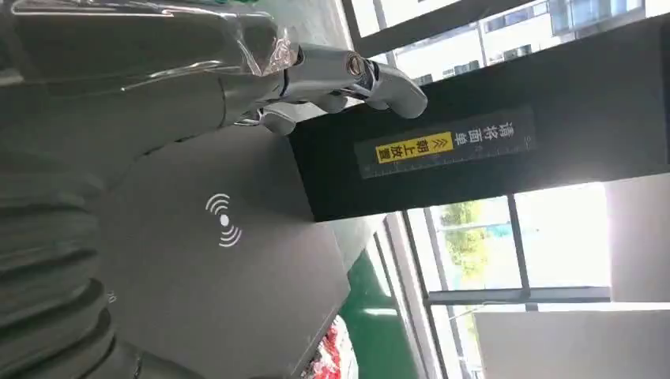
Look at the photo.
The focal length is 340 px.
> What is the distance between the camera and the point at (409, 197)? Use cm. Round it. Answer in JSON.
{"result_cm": 43}
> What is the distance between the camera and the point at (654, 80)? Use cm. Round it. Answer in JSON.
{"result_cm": 30}
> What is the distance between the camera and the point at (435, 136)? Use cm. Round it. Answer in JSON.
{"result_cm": 39}
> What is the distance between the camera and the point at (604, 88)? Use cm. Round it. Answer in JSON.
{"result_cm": 32}
